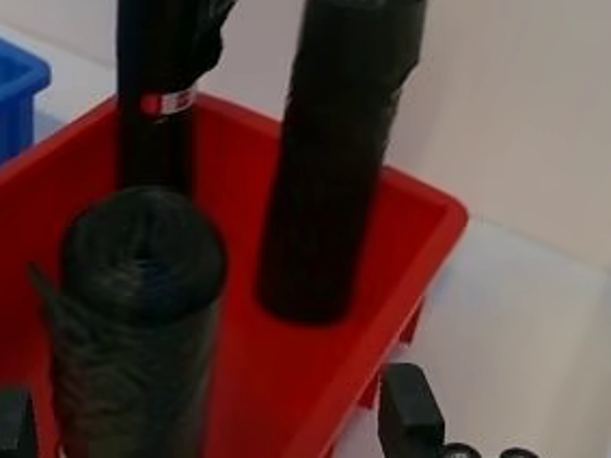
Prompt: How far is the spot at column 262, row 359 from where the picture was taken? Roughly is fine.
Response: 0.39 m.

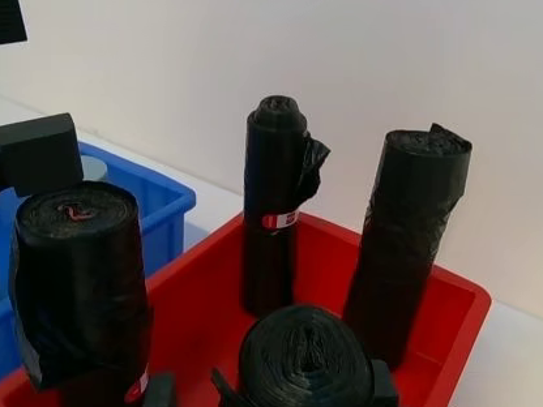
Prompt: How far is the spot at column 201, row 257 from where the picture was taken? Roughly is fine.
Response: 0.33 m.

